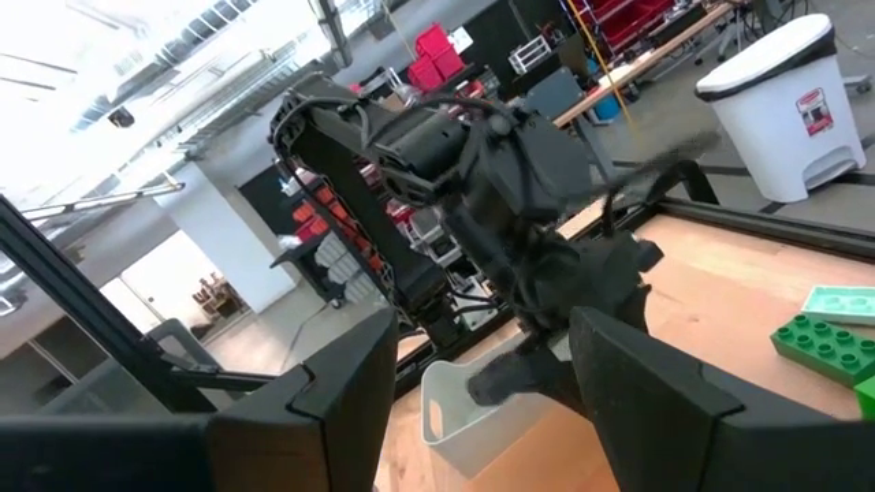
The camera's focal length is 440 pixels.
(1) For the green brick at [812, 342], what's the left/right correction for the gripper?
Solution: Looks like 265 mm to the right.
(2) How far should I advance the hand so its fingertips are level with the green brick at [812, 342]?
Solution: About 183 mm along the axis.
